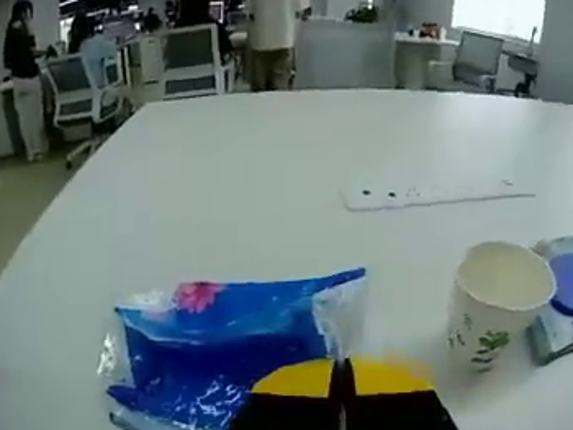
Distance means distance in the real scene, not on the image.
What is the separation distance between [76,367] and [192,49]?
2.328 m

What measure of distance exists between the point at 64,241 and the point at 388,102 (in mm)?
756

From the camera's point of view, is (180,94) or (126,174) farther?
(180,94)

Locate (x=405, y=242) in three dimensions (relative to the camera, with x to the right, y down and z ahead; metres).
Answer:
(0.125, 0.030, 0.349)

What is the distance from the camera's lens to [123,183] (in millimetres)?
498

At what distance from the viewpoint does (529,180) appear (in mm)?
446

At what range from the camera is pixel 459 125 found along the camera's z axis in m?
0.658

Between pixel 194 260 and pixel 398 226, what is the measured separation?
0.741 ft

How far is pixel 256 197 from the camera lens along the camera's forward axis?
44.2 centimetres

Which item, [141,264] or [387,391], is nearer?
[387,391]

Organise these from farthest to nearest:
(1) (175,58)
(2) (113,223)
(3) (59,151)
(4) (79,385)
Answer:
(3) (59,151) → (1) (175,58) → (2) (113,223) → (4) (79,385)

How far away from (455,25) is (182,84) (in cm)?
343.5

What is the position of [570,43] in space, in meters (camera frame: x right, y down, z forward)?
(2.217, -1.404, 1.805)

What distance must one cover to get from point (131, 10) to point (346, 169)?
10.916ft

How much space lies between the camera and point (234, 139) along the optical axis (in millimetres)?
615

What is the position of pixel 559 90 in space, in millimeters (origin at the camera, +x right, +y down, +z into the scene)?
(2190, -1033, 2037)

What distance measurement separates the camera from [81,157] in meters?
2.594

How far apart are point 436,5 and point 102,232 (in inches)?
199.37

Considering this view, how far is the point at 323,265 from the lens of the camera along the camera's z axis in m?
0.330

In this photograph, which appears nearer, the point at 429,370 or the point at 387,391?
the point at 387,391

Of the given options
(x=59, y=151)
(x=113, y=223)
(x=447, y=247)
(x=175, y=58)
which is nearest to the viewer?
(x=447, y=247)

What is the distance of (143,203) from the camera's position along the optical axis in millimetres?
447

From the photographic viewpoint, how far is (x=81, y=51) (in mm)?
2064
